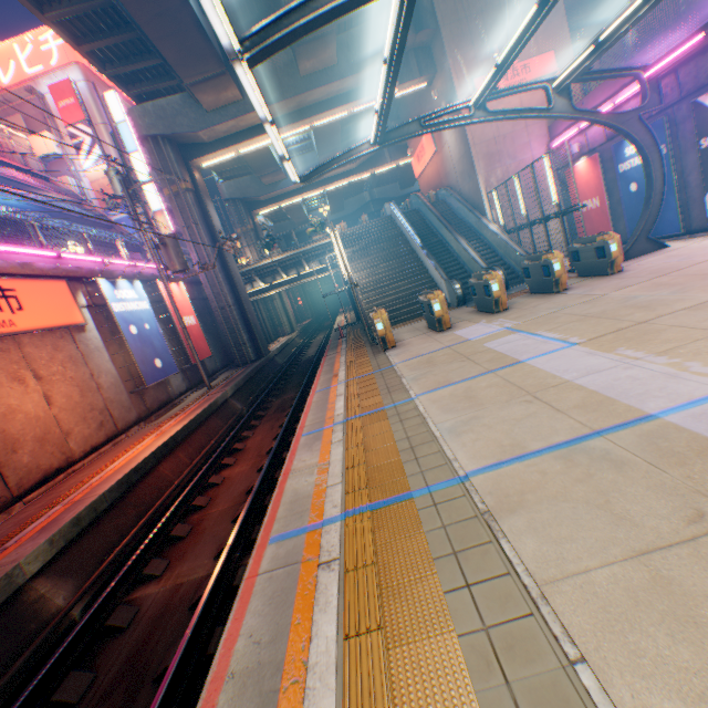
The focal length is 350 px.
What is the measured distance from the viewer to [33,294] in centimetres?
1071

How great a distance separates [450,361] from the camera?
27.6ft

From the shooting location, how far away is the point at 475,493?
12.1ft

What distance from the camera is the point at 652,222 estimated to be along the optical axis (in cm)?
1317

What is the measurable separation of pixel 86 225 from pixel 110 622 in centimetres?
4039

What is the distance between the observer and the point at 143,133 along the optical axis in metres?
19.5

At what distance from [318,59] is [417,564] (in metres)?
22.8

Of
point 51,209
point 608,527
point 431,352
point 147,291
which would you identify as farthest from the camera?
point 51,209

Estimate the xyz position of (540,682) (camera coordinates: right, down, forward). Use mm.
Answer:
(1047, 1842, 1988)

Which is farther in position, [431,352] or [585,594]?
[431,352]

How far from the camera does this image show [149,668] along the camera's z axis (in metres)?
4.44

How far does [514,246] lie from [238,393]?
1539 cm

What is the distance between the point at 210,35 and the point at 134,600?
1993 cm

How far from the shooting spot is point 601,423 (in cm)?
409

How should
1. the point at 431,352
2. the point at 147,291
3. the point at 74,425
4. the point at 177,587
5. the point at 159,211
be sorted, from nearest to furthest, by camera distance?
1. the point at 177,587
2. the point at 431,352
3. the point at 74,425
4. the point at 147,291
5. the point at 159,211

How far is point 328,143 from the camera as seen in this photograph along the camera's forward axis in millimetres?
28578

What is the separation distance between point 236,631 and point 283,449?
23.1ft

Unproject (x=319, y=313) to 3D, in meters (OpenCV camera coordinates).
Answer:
(-6.48, -7.51, 65.81)

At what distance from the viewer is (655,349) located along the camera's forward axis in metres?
5.46

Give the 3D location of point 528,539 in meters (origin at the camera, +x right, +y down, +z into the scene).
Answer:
(1.42, 1.51, 2.89)

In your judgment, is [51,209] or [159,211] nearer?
[51,209]

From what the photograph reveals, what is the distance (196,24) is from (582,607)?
65.7 feet

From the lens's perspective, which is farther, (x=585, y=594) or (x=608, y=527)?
(x=608, y=527)
